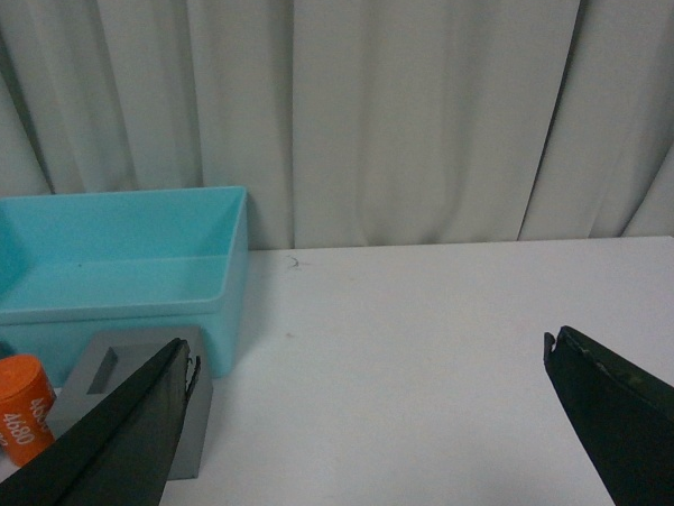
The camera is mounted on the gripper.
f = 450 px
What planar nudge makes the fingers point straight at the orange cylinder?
Approximately 226 millimeters to the left and 183 millimeters down.

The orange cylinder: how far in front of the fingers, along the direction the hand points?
Roughly 144 millimeters.

